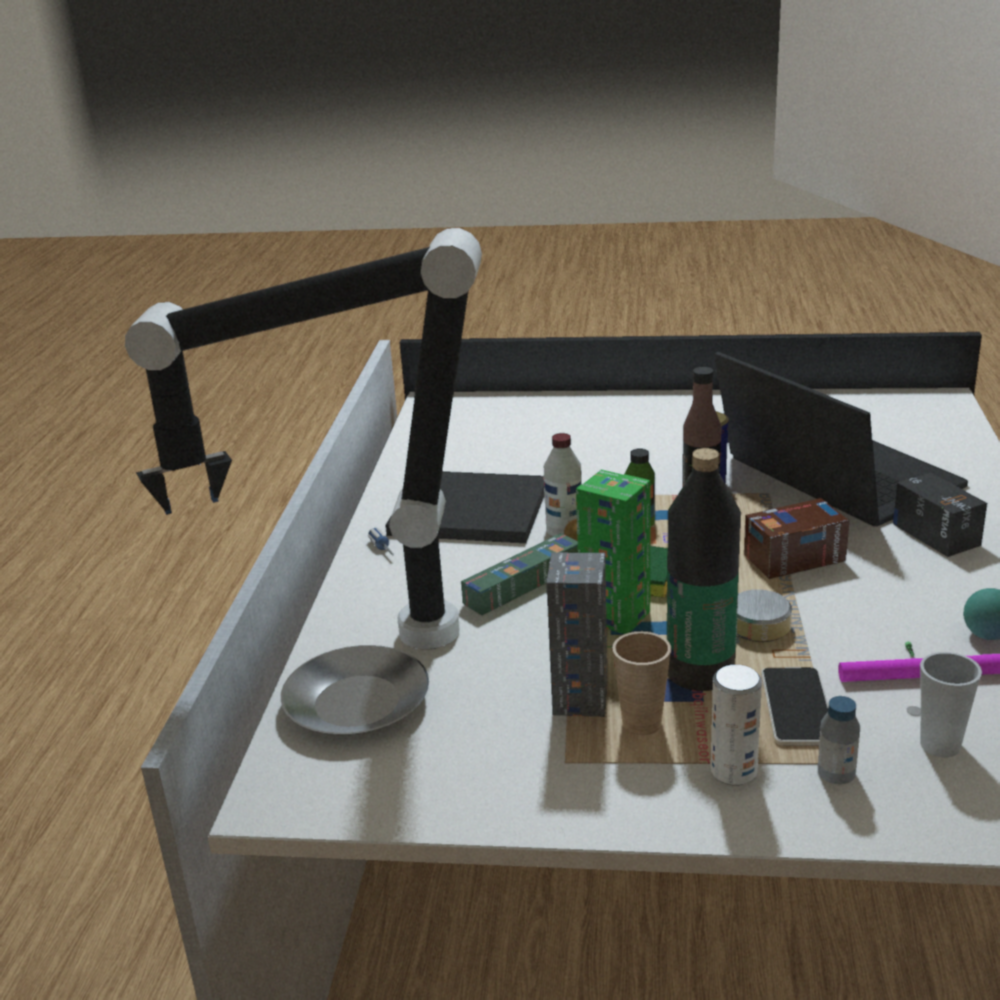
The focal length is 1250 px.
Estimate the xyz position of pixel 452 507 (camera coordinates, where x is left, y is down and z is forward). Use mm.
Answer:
(77, 12, 2010)

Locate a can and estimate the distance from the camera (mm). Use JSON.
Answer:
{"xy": [735, 724], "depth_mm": 1369}

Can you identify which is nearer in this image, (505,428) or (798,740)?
(798,740)

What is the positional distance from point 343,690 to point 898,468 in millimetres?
1018

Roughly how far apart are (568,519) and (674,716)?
473mm

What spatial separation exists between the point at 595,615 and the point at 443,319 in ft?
1.295

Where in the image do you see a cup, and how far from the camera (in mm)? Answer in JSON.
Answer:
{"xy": [946, 701], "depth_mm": 1395}

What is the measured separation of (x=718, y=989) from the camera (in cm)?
200.0

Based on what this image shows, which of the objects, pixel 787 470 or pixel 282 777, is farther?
pixel 787 470

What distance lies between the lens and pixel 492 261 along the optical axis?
5596mm

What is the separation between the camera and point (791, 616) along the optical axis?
1.667m

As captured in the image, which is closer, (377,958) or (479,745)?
(479,745)

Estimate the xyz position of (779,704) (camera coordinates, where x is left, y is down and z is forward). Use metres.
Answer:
(-0.343, 0.251, 1.527)

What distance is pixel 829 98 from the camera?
6.026 metres

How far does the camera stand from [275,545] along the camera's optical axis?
69.31 inches

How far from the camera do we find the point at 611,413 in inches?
92.79

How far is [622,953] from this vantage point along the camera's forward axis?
2075 millimetres

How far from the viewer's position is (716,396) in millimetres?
2400

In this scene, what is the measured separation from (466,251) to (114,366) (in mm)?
3541
